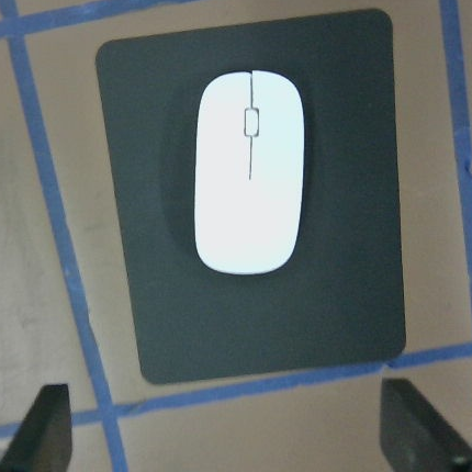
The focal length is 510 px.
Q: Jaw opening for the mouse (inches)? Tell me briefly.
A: It measures about 2.6 inches.
